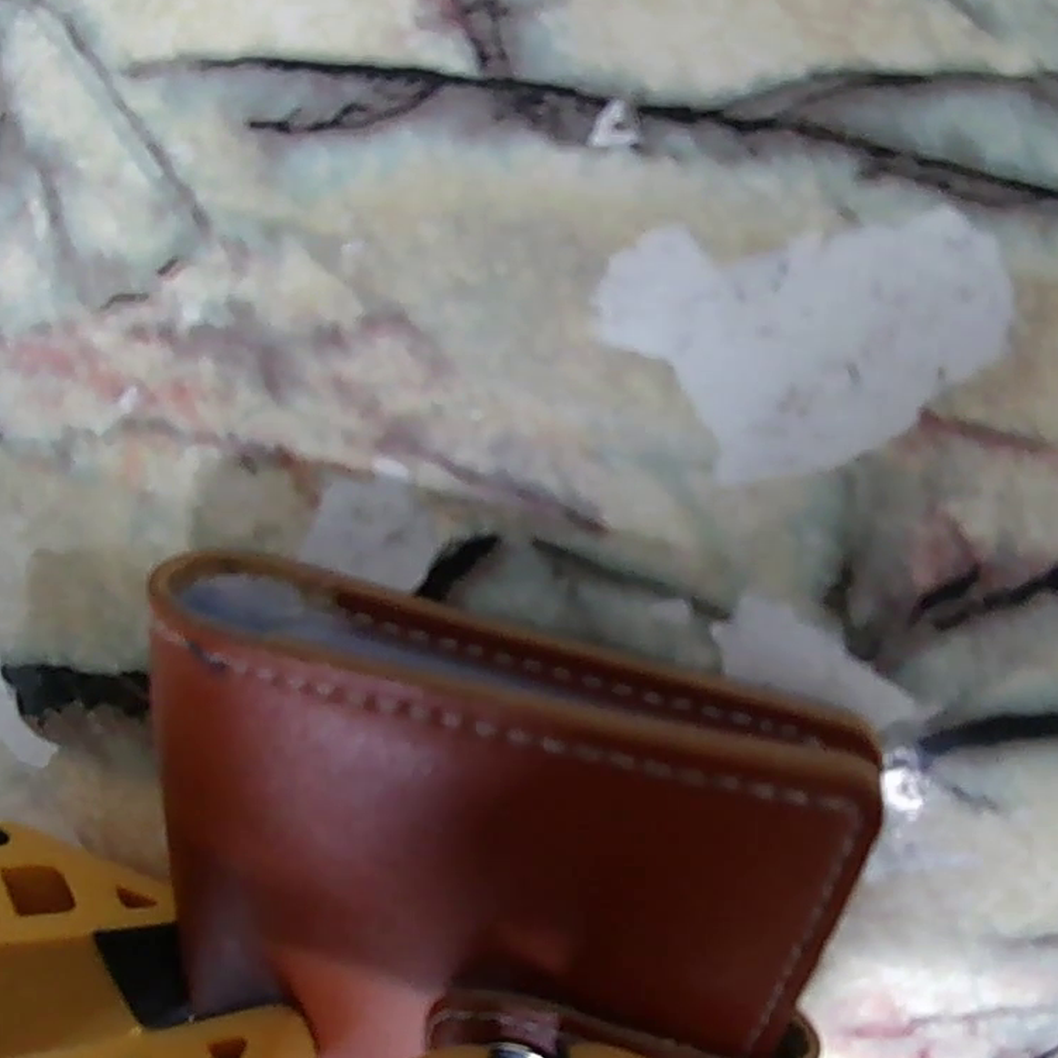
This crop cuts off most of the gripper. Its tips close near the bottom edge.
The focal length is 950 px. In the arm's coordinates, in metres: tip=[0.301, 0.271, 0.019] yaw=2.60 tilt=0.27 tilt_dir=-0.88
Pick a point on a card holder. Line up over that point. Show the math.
Card holder: pixel (419, 806)
Spot straight below the gripper: (557, 1003)
Gap right in the picture ≈ -0.013 m
Gap up in the picture ≈ 0.024 m
Picture right, in the arm's axes = (cos(yaw), sin(yaw)) = (cos(2.60), sin(2.60)) = (-0.857, 0.516)
Picture up, in the arm's axes = (-sin(yaw), cos(yaw)) = (-0.516, -0.857)
Move = gap right × picture right + gap up × picture up = -0.013 × (-0.857, 0.516) + 0.024 × (-0.516, -0.857) = (-0.001, -0.027) m
New position = tip + move = (0.301, 0.271) + (-0.001, -0.027) = (0.300, 0.244) m
Length of the move = √((-0.001)² + (-0.027)²) = 0.027 m
Lined up already (within 0.02 m)? 0.027 ≥ 0.02, so no
